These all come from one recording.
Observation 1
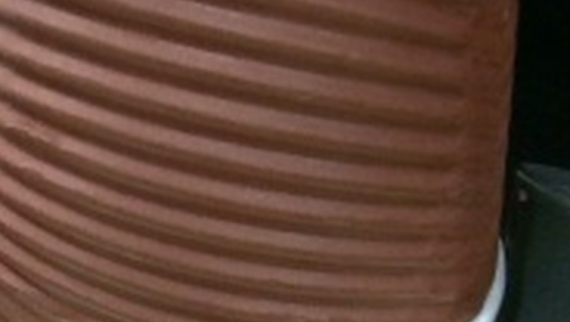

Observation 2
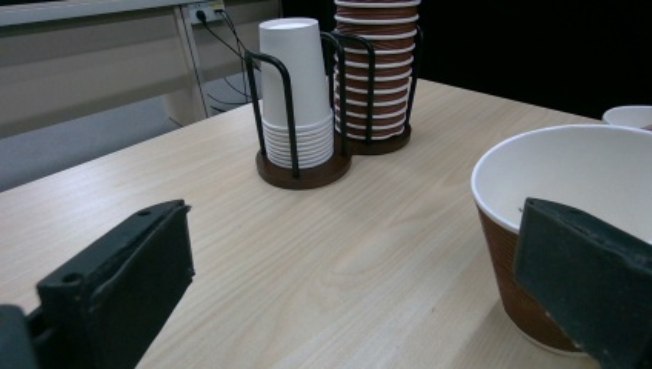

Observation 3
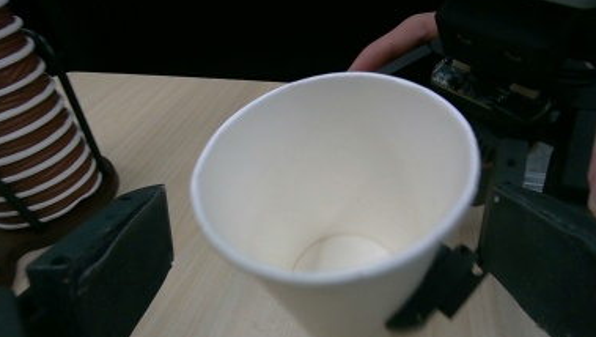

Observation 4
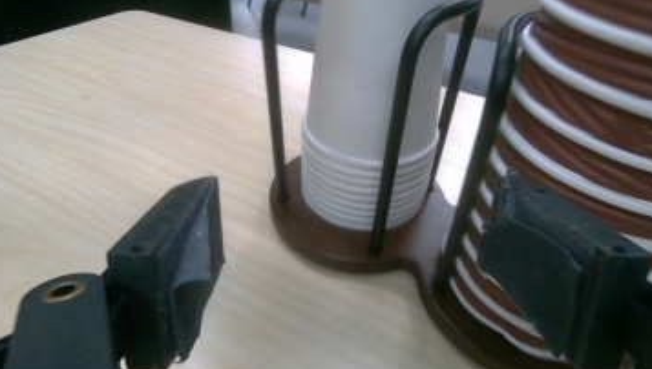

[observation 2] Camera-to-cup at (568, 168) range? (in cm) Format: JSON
{"answer_cm": 19.5}

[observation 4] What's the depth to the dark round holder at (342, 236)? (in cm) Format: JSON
{"answer_cm": 21.8}

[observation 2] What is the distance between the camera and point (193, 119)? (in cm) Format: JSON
{"answer_cm": 174.1}

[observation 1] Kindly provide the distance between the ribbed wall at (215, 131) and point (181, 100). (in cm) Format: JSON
{"answer_cm": 0.4}

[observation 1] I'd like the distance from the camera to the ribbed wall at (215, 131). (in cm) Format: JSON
{"answer_cm": 5.5}

